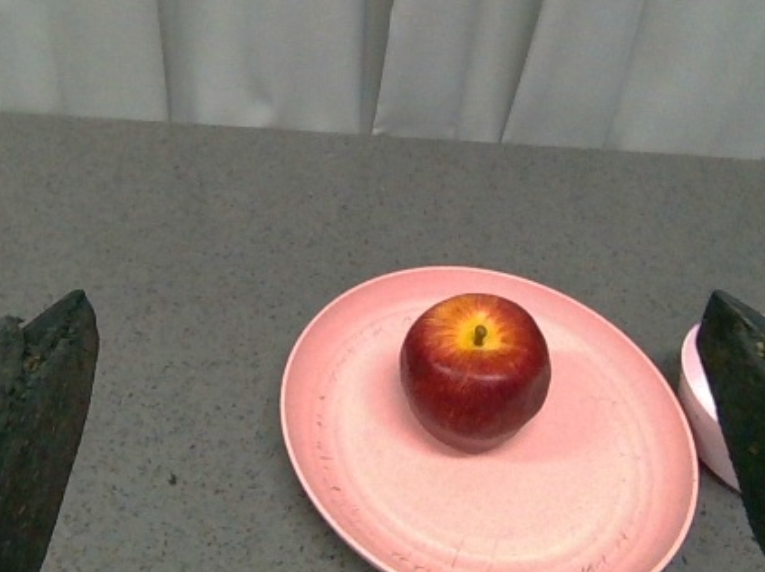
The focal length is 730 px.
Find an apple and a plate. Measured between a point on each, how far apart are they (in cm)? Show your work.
Apple: at (475, 353), depth ~ 37.5 cm
Plate: at (571, 514), depth ~ 37.4 cm
Offset in the image plane ~ 9.8 cm
Depth offset = 37.5 - 37.4 = 0.1 cm
Distance = sqrt(offset in the image plane**2 + depth offset**2) = sqrt(9.8**2 + 0.1**2) = 9.8 cm
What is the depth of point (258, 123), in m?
0.71
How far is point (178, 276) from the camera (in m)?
0.53
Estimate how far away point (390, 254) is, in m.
0.56
